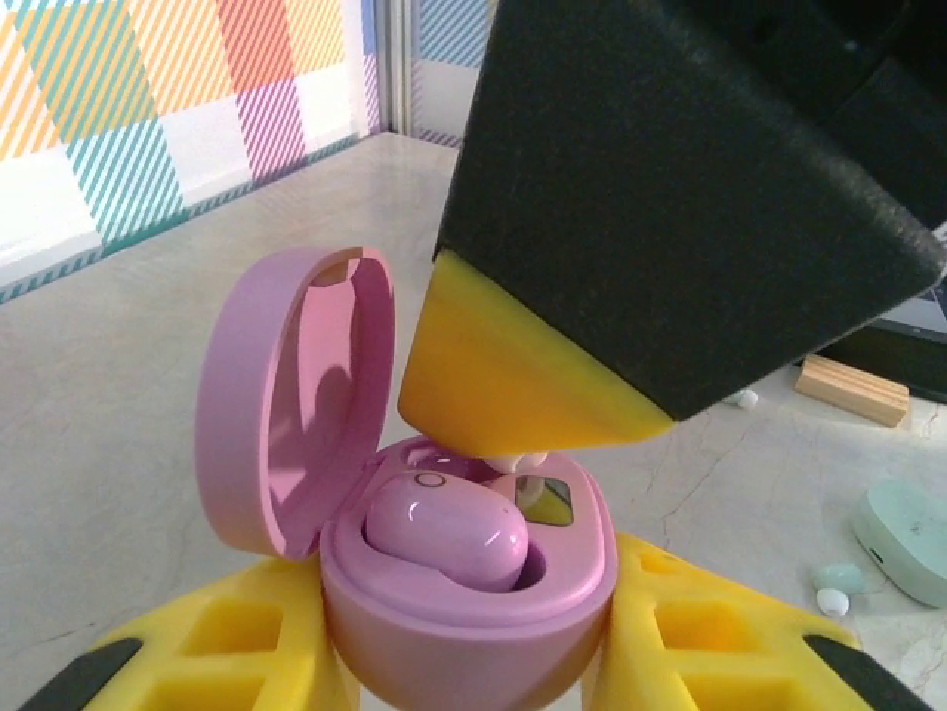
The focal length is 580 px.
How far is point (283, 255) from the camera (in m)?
0.07
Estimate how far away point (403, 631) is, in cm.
6.0
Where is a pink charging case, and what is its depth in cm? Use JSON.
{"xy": [298, 363], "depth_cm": 8.7}
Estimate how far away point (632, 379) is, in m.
0.07
